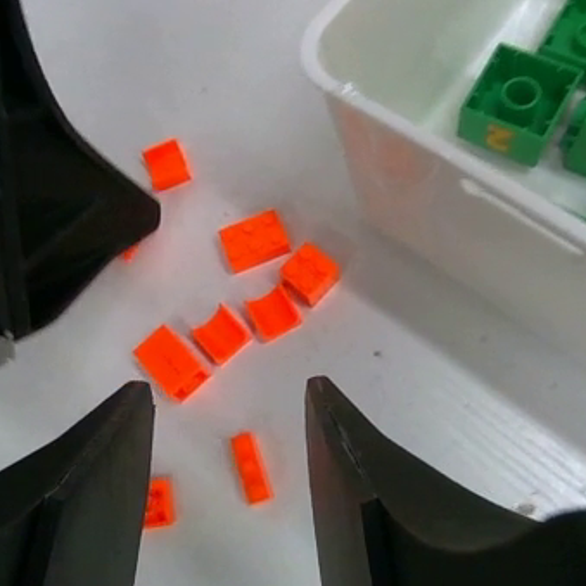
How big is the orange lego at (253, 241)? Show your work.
True size ≈ 2.3 cm
Edge pixels: (226, 252), (283, 229)
Size in pixels = √((283 - 226)² + (252 - 229)²) = 61 px
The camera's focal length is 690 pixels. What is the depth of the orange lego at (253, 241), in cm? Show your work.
Depth = focal length × true size / size in pixels = 690 × 2.3 / 61 = 26.0 cm
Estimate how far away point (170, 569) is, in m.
0.23
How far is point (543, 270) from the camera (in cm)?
18.4
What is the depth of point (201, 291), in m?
0.26
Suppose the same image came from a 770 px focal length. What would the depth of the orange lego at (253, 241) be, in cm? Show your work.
Depth = focal length × true size / size in pixels = 770 × 2.3 / 61 = 29.0 cm
